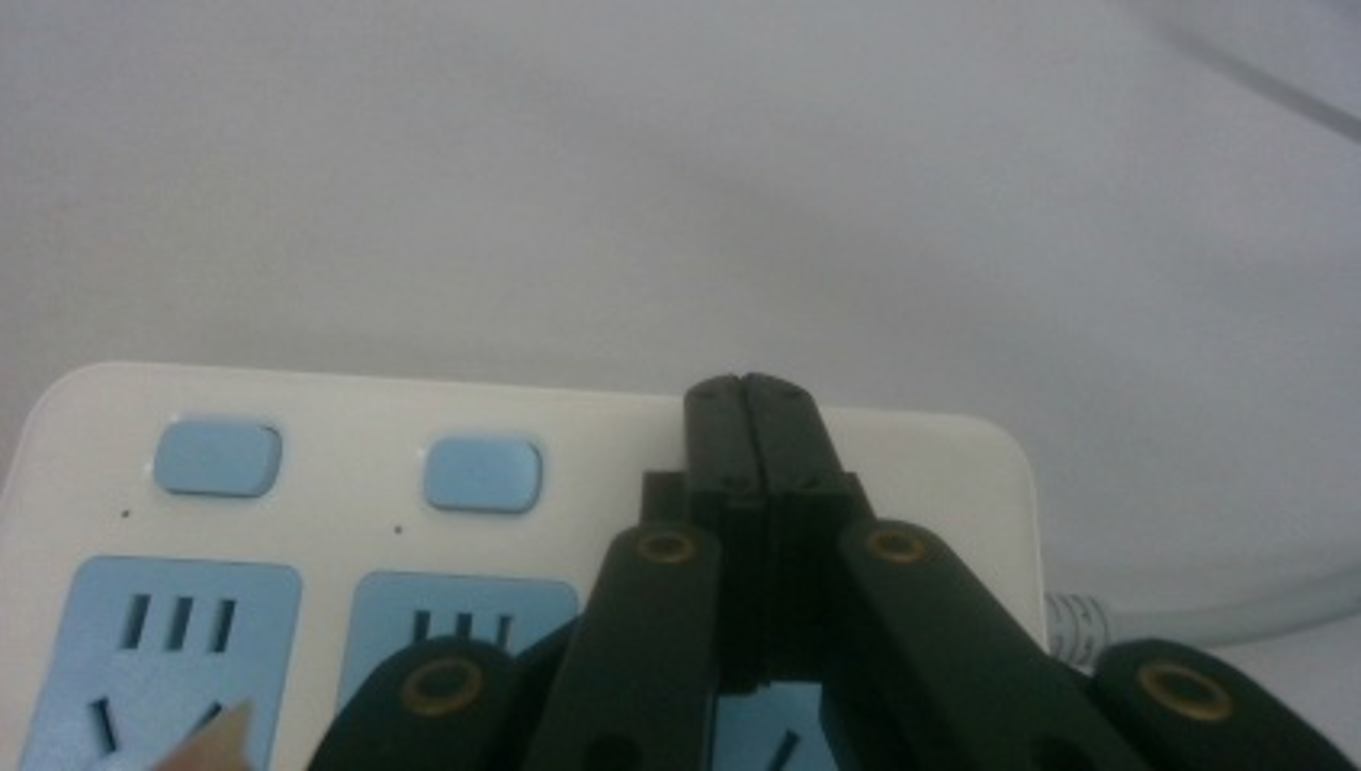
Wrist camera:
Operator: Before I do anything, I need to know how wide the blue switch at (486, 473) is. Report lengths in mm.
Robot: Around 12 millimetres.
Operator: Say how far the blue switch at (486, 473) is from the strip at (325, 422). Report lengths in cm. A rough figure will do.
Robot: Around 3 centimetres.
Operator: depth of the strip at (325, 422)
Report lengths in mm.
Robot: Around 113 millimetres.
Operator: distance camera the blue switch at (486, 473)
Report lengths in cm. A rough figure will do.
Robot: Around 11 centimetres.
